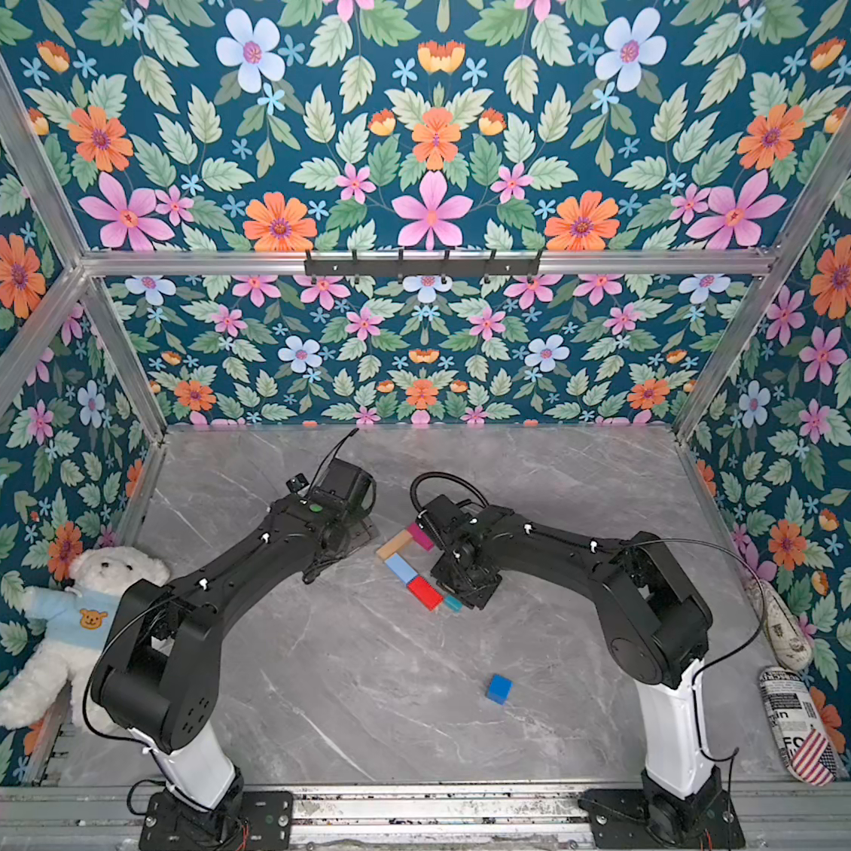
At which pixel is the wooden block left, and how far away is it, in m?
(384, 553), 1.014 m
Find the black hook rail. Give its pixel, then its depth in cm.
(401, 267), 93.3 cm
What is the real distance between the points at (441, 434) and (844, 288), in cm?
71.8
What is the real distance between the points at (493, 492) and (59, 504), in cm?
79.5
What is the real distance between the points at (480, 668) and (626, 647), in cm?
39.2
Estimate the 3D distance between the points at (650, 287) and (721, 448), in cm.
37.8
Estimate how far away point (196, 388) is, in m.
1.188
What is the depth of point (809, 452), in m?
0.907
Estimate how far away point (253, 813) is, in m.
0.755
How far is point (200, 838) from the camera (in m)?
0.688
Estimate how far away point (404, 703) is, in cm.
85.6
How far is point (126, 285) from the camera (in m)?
0.997
